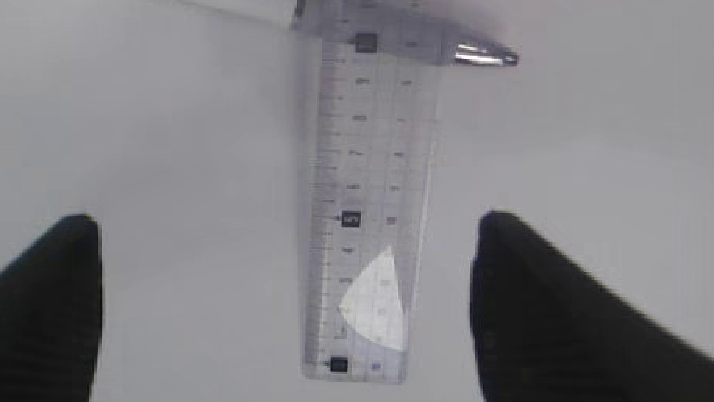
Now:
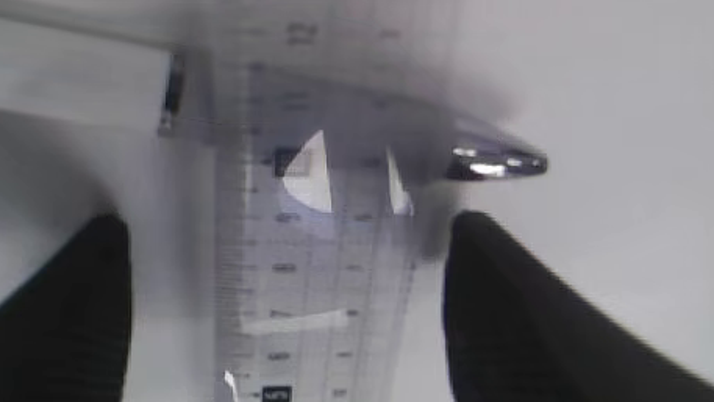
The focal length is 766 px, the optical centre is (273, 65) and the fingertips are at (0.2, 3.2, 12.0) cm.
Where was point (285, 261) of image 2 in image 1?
[360, 112]
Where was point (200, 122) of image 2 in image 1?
[314, 19]
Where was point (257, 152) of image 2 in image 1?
[345, 35]
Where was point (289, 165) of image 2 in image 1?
[364, 44]
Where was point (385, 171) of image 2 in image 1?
[418, 54]
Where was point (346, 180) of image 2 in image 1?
[396, 59]
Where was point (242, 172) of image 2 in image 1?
[337, 49]
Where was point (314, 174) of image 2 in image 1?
[378, 53]
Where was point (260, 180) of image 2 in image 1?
[346, 54]
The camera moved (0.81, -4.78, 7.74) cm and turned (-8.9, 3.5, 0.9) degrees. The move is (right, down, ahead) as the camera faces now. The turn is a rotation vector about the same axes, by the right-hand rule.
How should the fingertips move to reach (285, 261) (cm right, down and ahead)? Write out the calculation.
In image 1: (360, 112)
Lens distortion: small
Corrected for the turn = (360, 112) rotated by (8.9, -3.5, -0.9) degrees = (313, -8)
Parallax in y = -8 - 261 = -269 px
Pixels from centre = -8 - 65 = -73 px
Depth = (focal length * move down - pixels from centre * move ahead) / parallax = (766 * (-4.78) - (-73) * 7.74) / (-269) = (-3661.48 - (-565.02)) / (-269) = -3096.46 / (-269) = 11.5 cm
Right of the camera = (x - centre x) * depth / focal length = (285 - 273) * 11.5 / 766 = 0.2 cm
Down from the camera = (y - centre y) * depth / focal length = (261 - 65) * 11.5 / 766 = 2.9 cm
From the fingertips = (right, down, depth) - fingertips = (0.2, 2.9, 11.5) - (0.2, 3.2, 12.0) = (0.0, -0.3, -0.5) cm
Is that point where the fingertips would close? yes
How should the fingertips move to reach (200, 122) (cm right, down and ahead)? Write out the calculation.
In image 1: (314, 19)
Lens distortion: small
Corrected for the turn = (314, 19) rotated by (8.9, -3.5, -0.9) degrees = (266, -103)
Parallax in y = -103 - 122 = -225 px
Pixels from centre = -103 - 65 = -168 px
Depth = (focal length * move down - pixels from centre * move ahead) / parallax = (766 * (-4.78) - (-168) * 7.74) / (-225) = (-3661.48 - (-1300.32)) / (-225) = -2361.16 / (-225) = 10.5 cm
Right of the camera = (x - centre x) * depth / focal length = (200 - 273) * 10.5 / 766 = -1.0 cm
Down from the camera = (y - centre y) * depth / focal length = (122 - 65) * 10.5 / 766 = 0.8 cm
From the fingertips = (right, down, depth) - fingertips = (-1.0, 0.8, 10.5) - (0.2, 3.2, 12.0) = (-1.2, -2.4, -1.5) cm
Is that point where the fingertips would close? no
